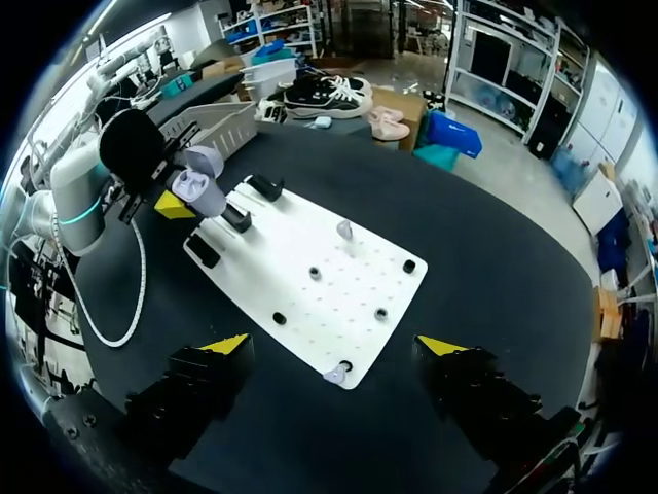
From point (374,189) to the earbud at (337,374) it is 24.1 cm.
The distance from the camera to the earbud at (337,374) is 15.5 cm.
The distance between the lens and point (374,189) is 29.4 cm.
Point (198,198) appears at a camera distance of 12.3 cm.
